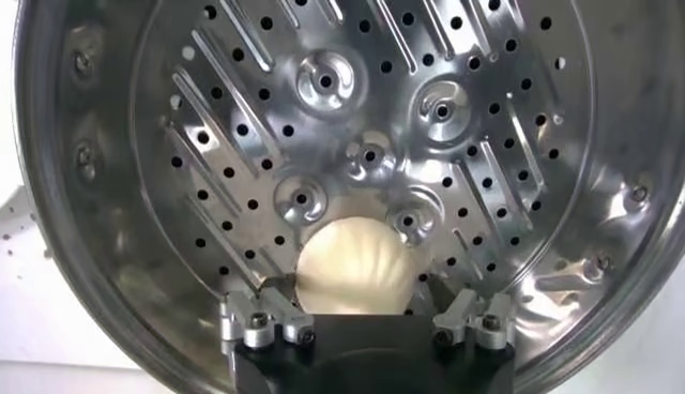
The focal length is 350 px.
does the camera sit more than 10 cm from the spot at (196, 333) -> yep
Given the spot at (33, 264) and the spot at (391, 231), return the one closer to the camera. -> the spot at (391, 231)
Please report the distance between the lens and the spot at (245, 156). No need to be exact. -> around 22 cm
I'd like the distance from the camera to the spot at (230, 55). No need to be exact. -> around 20 cm
